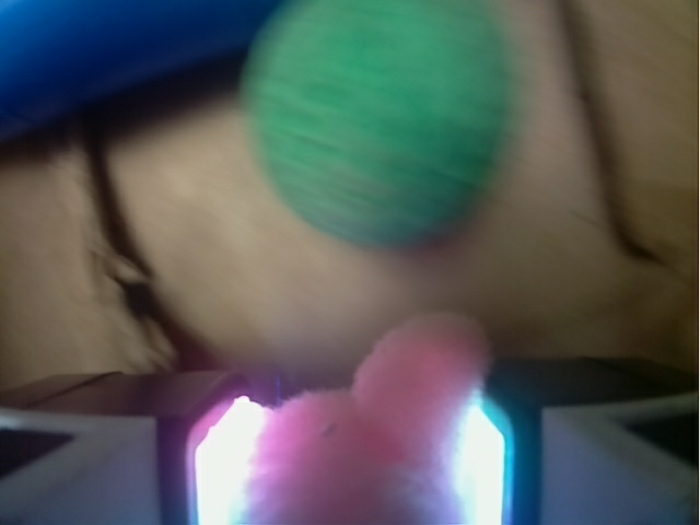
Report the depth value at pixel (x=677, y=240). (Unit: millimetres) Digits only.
71
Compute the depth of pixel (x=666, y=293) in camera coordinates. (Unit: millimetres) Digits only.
73
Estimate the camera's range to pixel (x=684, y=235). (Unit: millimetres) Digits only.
71
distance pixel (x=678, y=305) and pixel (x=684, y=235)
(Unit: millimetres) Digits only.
15
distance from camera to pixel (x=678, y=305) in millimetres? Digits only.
72
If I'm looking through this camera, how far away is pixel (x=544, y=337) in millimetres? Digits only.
77
